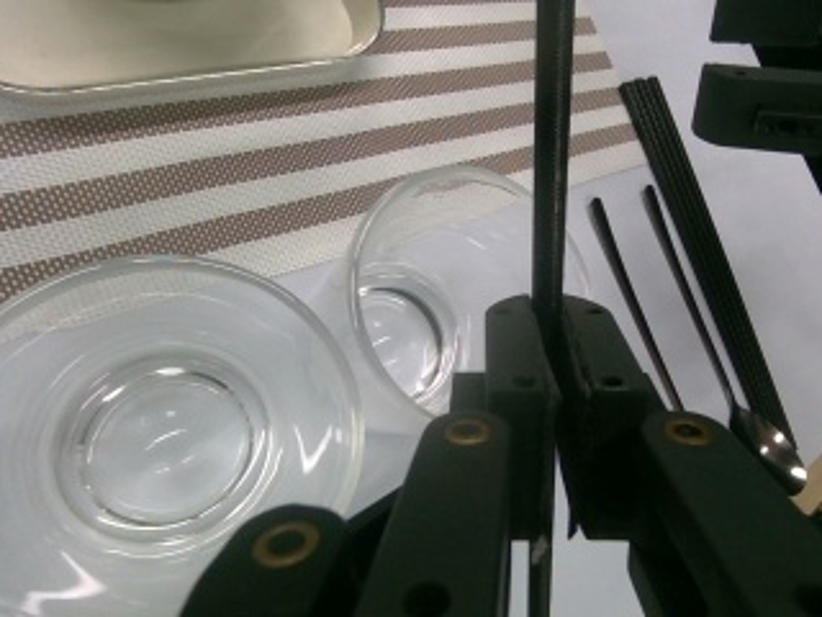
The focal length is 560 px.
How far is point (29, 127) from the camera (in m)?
0.176
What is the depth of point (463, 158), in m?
0.258
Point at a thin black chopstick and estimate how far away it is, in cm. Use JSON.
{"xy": [640, 93], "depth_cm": 32.9}
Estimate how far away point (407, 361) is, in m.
0.222
